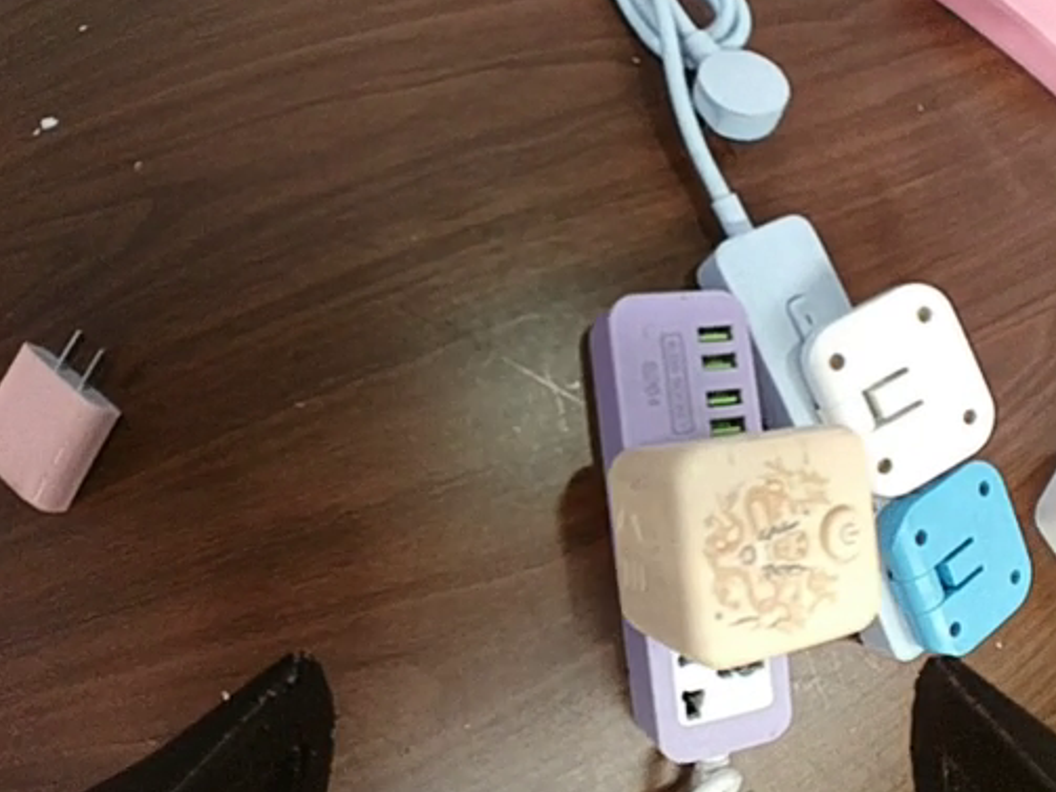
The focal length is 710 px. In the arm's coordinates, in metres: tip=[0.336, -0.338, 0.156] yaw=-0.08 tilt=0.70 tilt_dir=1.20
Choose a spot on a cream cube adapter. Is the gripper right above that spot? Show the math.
Cream cube adapter: at (748, 564)
Where the gripper would land: (524, 590)
Offset right in the picture: about 0.044 m
Offset up in the picture: about 0.016 m
Picture right, in the arm's axes = (cos(yaw), sin(yaw)) = (cos(-0.08), sin(-0.08)) = (0.997, -0.080)
Picture up, in the arm's axes = (-sin(yaw), cos(yaw)) = (0.080, 0.997)
Move = offset right * picture right + offset up * picture up = 0.044 * (0.997, -0.080) + 0.016 * (0.080, 0.997) = (0.045, 0.012) m
Goal = tip + move = (0.336, -0.338) + (0.045, 0.012) = (0.381, -0.326) m
Distance to move = sqrt(0.045^2 + 0.012^2) = 0.047 m
Lined up (within 0.02 m)? 0.047 >= 0.02, so no
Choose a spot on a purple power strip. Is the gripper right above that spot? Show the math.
Purple power strip: at (664, 347)
Where the gripper would land: (524, 590)
Offset right in the picture: about 0.042 m
Offset up in the picture: about 0.082 m
Picture right, in the arm's axes = (cos(yaw), sin(yaw)) = (cos(-0.08), sin(-0.08)) = (0.997, -0.080)
Picture up, in the arm's axes = (-sin(yaw), cos(yaw)) = (0.080, 0.997)
Move = offset right * picture right + offset up * picture up = 0.042 * (0.997, -0.080) + 0.082 * (0.080, 0.997) = (0.048, 0.078) m
Goal = tip + move = (0.336, -0.338) + (0.048, 0.078) = (0.384, -0.260) m
Distance to move = sqrt(0.048^2 + 0.078^2) = 0.092 m
Lined up (within 0.02 m)? 0.092 >= 0.02, so no
